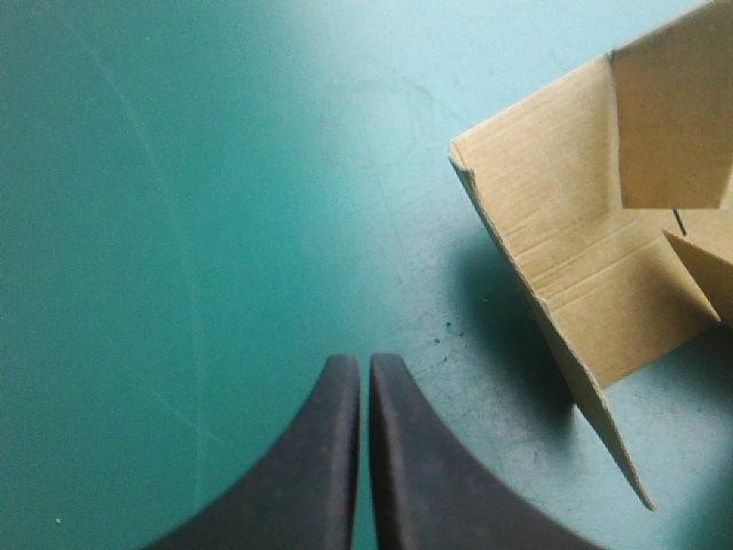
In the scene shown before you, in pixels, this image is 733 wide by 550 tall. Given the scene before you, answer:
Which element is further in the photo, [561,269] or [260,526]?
[561,269]

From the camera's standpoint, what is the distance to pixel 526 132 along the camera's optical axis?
1.024ft

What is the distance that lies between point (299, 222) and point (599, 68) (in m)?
0.218

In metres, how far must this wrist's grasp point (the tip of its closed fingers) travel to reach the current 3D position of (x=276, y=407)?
0.268

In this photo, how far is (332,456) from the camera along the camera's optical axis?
0.078 meters

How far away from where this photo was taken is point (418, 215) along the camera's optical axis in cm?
40.3

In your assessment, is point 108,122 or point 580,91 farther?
point 108,122

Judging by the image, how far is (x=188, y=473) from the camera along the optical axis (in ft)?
1.197

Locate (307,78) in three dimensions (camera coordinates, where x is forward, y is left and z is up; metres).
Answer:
(0.453, 0.043, 0.135)

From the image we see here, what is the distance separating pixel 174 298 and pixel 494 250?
0.228 meters

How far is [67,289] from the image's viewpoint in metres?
0.422

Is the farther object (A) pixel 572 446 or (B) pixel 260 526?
(A) pixel 572 446

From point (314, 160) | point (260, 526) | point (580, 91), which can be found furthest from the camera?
point (314, 160)

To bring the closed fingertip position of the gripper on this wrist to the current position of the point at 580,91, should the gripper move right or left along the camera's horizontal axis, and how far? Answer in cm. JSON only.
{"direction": "right", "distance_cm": 11.7}

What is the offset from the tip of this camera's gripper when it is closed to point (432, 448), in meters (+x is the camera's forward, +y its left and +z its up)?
(-0.039, -0.008, 0.003)

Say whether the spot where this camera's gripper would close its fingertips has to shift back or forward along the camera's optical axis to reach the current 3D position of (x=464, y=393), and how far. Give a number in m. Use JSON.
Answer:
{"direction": "forward", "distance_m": 0.240}

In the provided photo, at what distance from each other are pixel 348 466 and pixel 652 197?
0.993 feet

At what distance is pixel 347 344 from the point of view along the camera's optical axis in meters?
0.379

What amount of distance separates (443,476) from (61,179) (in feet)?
1.517

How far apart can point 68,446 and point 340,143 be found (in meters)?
0.282

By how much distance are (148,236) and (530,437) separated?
301mm

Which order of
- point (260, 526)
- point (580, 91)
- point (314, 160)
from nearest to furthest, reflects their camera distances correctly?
point (260, 526)
point (580, 91)
point (314, 160)

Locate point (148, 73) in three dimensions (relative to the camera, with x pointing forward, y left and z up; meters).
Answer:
(0.476, 0.178, 0.144)

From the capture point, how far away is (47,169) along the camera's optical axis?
0.459 meters

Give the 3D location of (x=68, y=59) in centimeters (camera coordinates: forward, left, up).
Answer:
(49.3, 25.3, 16.2)

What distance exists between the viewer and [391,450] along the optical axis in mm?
81

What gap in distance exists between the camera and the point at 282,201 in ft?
1.383
